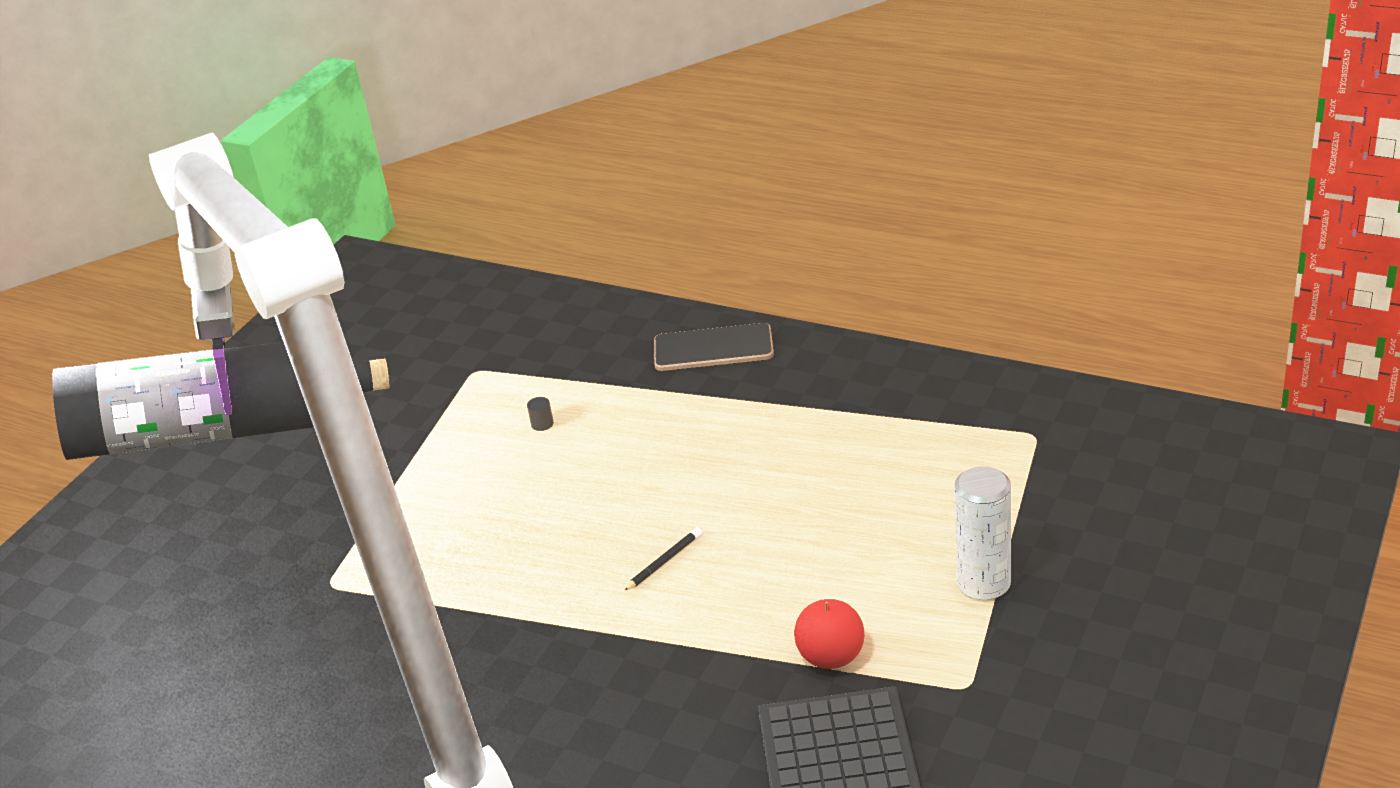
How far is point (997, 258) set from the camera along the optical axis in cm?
359.0

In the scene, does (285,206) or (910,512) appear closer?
(910,512)

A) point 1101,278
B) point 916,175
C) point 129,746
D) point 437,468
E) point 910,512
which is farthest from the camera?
point 916,175

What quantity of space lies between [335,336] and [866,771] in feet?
2.105

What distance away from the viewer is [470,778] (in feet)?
4.496

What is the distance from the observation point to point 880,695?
1609 mm

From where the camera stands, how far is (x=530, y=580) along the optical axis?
71.15 inches

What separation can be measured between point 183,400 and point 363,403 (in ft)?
1.613

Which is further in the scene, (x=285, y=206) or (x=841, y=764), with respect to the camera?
(x=285, y=206)

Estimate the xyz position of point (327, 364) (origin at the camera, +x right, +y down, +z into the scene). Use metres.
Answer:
(-0.257, -0.020, 1.203)

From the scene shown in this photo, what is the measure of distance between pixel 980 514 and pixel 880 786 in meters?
0.279

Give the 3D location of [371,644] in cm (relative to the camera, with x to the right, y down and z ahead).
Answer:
(-33.1, 25.2, 175.8)

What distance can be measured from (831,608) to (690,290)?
2.024 metres

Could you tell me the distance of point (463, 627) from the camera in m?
1.763

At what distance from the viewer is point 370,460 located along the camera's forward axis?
1243mm

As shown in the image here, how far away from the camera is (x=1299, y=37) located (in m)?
4.207

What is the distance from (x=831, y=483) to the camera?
1.879 meters
